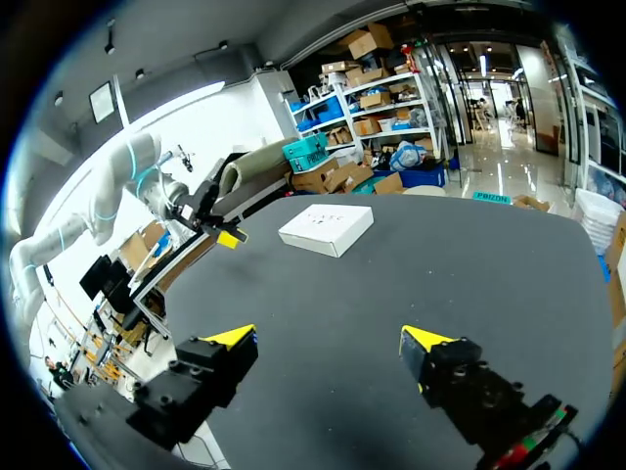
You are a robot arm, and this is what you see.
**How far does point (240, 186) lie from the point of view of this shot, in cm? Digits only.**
188.8

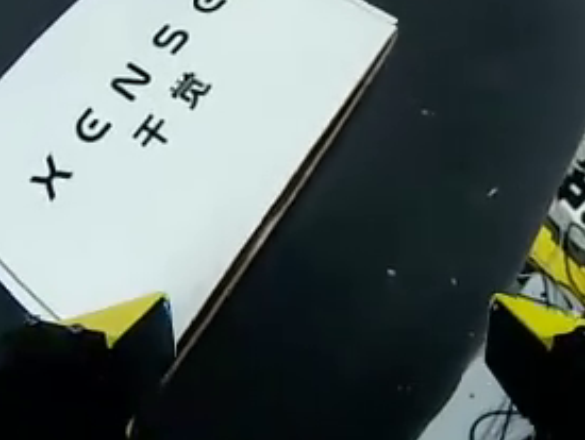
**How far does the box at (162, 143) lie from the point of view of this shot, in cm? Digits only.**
17.4

